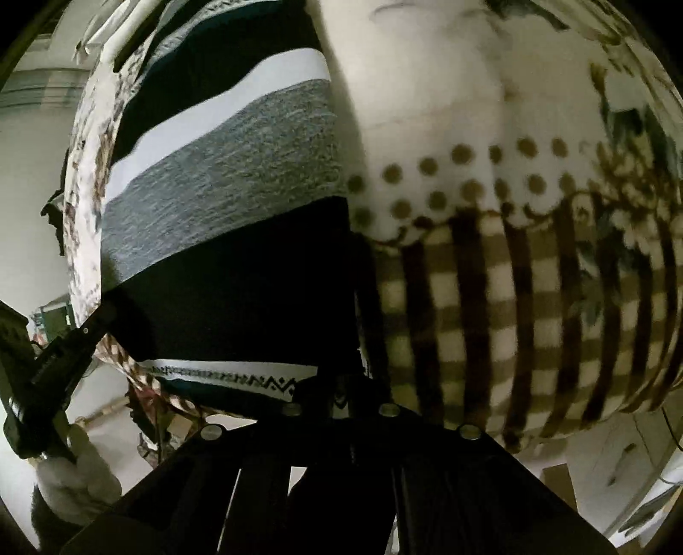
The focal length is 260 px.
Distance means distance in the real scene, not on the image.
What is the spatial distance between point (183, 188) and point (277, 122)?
68mm

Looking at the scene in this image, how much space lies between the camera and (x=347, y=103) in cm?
9.2

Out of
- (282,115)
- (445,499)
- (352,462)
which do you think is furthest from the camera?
(282,115)

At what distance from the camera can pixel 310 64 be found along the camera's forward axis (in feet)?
0.283

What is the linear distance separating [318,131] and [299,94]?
0.021 metres

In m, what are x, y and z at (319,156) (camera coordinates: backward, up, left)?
(-0.107, 0.060, 0.008)

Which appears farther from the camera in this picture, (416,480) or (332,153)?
(332,153)

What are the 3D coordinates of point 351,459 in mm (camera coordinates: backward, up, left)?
(-71, -54, -4)

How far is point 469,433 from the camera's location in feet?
0.226

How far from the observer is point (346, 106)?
0.093 metres

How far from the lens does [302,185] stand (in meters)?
0.113

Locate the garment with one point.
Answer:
[221, 188]

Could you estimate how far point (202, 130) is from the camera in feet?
0.360

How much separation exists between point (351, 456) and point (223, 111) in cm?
16.2

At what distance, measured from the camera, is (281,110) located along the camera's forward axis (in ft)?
0.321

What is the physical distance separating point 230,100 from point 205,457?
0.155 metres

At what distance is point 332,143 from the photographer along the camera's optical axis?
104mm

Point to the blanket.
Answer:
(533, 277)

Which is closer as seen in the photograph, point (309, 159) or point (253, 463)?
point (253, 463)
